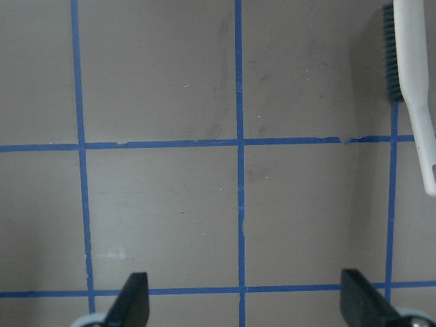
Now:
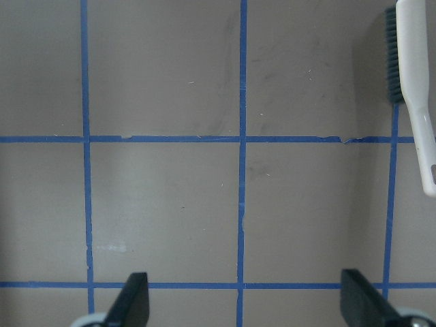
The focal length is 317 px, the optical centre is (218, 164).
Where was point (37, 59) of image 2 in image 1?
[29, 66]
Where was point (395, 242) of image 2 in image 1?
[397, 242]
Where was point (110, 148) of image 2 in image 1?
[106, 155]
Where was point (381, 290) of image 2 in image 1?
[383, 290]
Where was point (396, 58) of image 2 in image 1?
[394, 56]
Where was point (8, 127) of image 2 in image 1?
[1, 136]
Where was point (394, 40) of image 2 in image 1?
[392, 37]
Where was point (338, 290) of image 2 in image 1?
[339, 291]
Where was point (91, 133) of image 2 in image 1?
[86, 140]
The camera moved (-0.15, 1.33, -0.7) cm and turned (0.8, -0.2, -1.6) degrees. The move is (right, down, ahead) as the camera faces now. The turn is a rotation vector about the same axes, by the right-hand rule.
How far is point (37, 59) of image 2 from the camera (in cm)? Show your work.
Match in image 1: (29, 66)
Lens distortion: small
Corrected for the turn = (29, 66) rotated by (-0.8, 0.2, 1.6) degrees = (34, 66)
Disparity in y = 66 - 59 = 7 px, too small to triangulate
Depth by eye: about 48.3 cm
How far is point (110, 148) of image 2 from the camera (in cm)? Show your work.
Match in image 1: (106, 155)
Lens distortion: small
Corrected for the turn = (106, 155) rotated by (-0.8, 0.2, 1.6) degrees = (108, 156)
Disparity in y = 156 - 148 = 8 px, too small to triangulate
Depth by eye: about 49.6 cm
